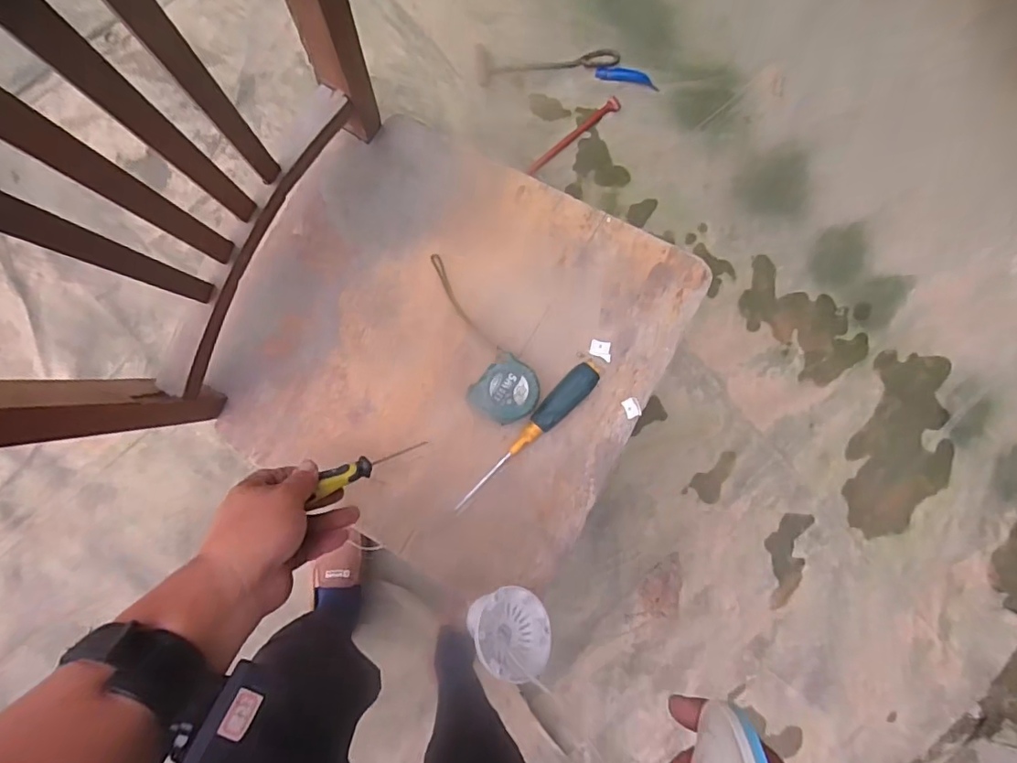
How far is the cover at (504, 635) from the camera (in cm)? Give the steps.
Opposite edges: (511, 585), (512, 683)
Physical size across the view ≈ 9.8 cm
Apparent size = √((512 - 511)² + (683 - 585)²) = 98 px
Focal length ≈ 540 px
Distance from the camera = focal length × physical size / apparent size = 540 × 9.8 / 98 = 54.0 cm
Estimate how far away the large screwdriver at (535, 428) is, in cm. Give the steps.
Opposite edges: (597, 366), (454, 509)
Physical size across the view ≈ 22.1 cm
Apparent size = √((597 - 454)² + (509 - 366)²) = 202 px
Distance from the camera = focal length × physical size / apparent size = 540 × 22.1 / 202 = 59.1 cm
